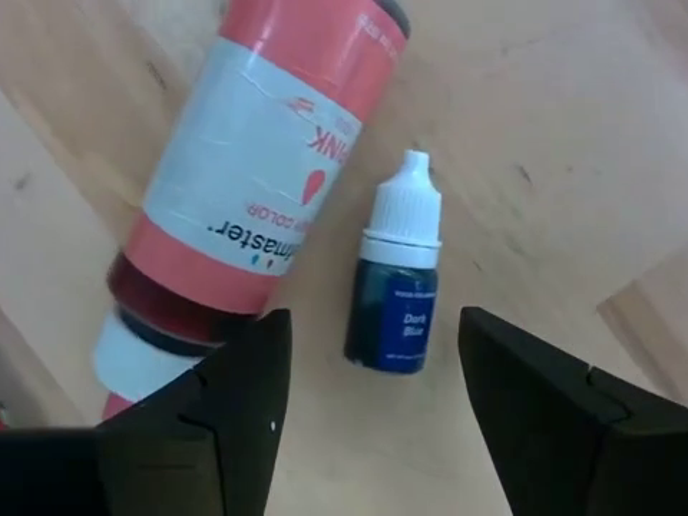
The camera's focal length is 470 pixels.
(1) Give me the depth of the surface at (433, 439).
Solution: 0.120 metres
(2) Which of the surface at (48, 22) and the surface at (225, 495) is at the greater distance from the camera?
Solution: The surface at (48, 22)
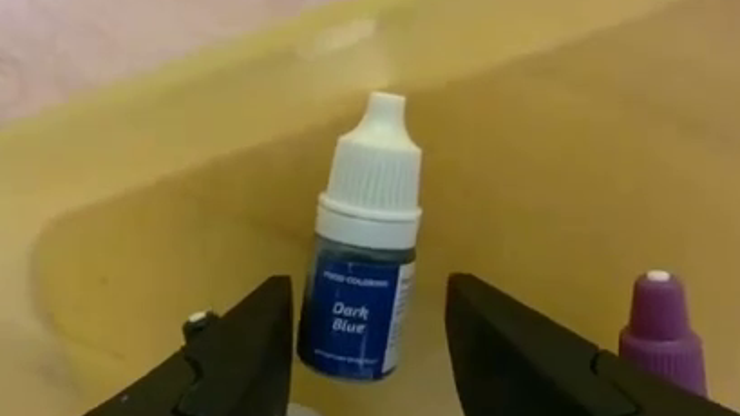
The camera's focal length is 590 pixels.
(3) Give me the depth of the surface at (143, 141).
Solution: 0.120 metres
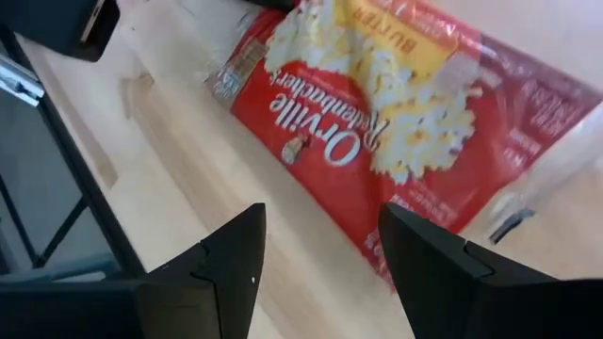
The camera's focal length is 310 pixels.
(4) Give me the depth of the surface at (22, 95).
Solution: 0.277 metres
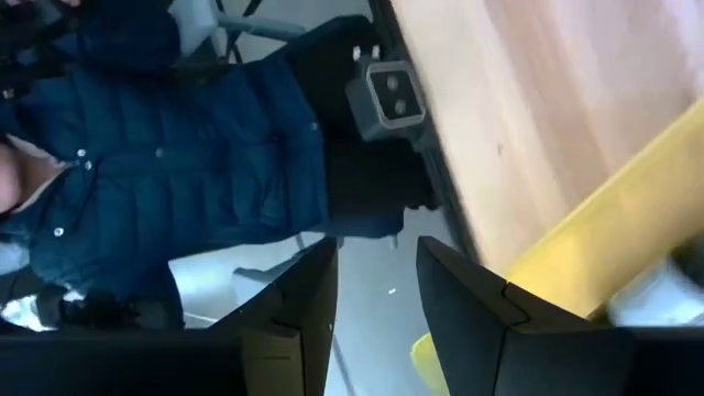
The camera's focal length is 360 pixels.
(5) Give me the depth of the surface at (540, 29).
Solution: 0.215 metres
